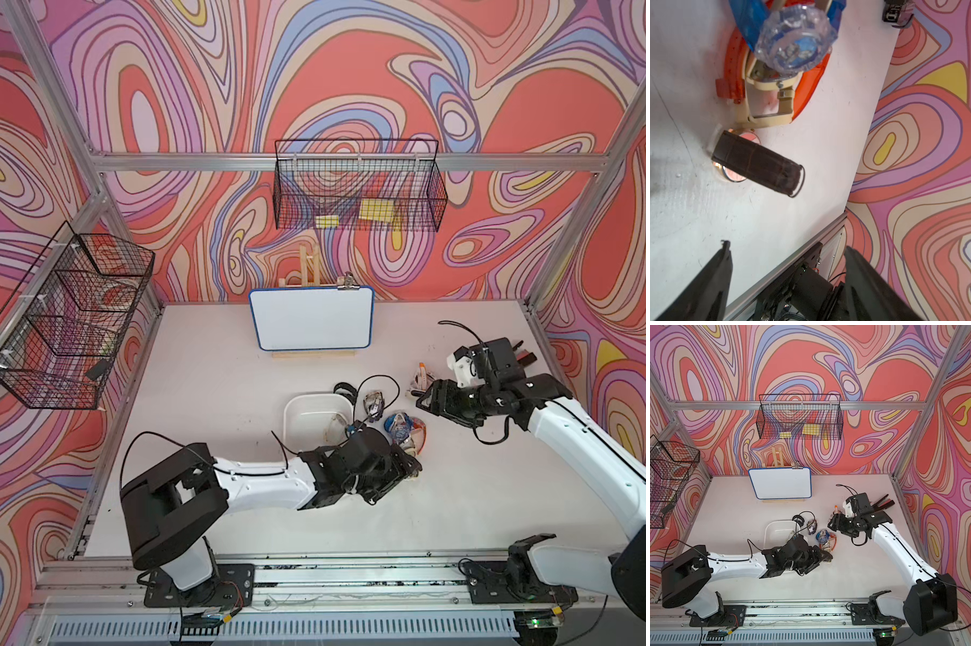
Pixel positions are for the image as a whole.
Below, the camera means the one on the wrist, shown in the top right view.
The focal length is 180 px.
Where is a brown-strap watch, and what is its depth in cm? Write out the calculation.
Location: (756, 163)
Opposite edges: (751, 180), (766, 148)
Span in the image = √((766 − 751)² + (180 − 148)²) = 35 px
Physical span ≈ 1.9 cm
Distance from the camera = focal length × physical span / span in the image = 180 × 1.9 / 35 = 9.8 cm
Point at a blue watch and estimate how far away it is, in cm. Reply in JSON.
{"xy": [793, 47], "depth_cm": 9.4}
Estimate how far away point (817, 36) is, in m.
0.092
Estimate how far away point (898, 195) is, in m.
0.497
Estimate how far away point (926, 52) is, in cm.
46.6
